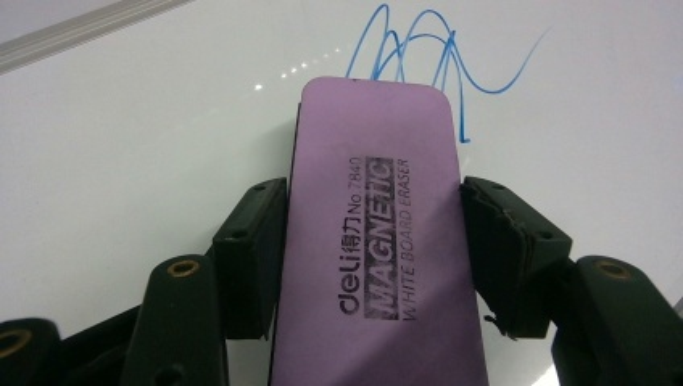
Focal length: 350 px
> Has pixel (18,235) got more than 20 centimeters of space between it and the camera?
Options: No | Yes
No
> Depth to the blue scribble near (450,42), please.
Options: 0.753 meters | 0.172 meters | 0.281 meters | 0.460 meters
0.172 meters
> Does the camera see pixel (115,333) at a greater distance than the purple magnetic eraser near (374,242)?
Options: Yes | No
No
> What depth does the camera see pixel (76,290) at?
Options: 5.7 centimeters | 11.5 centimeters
11.5 centimeters
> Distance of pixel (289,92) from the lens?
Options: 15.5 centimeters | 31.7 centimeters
15.5 centimeters
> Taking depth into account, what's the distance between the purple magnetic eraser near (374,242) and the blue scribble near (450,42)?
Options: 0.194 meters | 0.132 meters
0.132 meters
